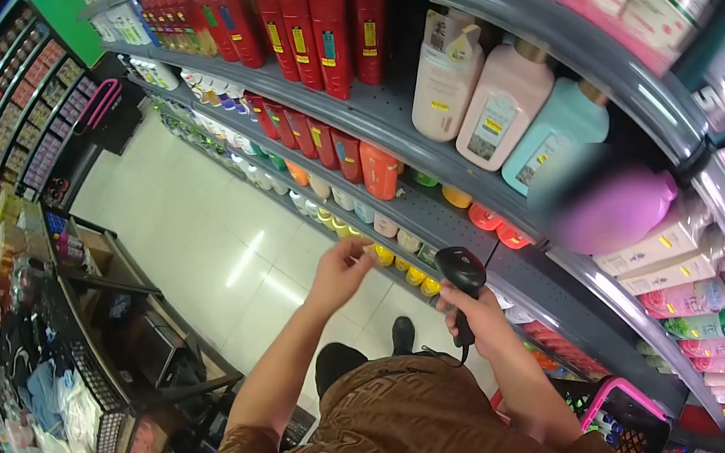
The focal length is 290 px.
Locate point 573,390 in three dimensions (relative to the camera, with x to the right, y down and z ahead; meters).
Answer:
(0.660, 0.489, 0.613)

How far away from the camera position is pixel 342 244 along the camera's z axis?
474mm

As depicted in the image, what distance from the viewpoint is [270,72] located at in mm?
489

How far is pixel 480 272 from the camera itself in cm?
39.4

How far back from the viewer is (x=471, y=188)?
411 mm

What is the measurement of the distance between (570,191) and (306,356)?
1.480 ft

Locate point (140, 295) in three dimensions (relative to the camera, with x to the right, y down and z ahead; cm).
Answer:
(-126.6, 34.3, 125.3)

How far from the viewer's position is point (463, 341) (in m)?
0.41

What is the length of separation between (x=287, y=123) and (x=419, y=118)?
0.41 m

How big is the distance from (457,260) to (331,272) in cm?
18.9

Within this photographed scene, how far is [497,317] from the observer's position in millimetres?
367

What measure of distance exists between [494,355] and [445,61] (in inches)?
15.13

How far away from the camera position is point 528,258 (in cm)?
66.7

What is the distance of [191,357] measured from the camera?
118.4cm

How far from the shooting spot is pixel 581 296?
619 mm

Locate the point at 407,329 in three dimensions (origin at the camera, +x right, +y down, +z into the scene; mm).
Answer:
(218, 500, 1344)
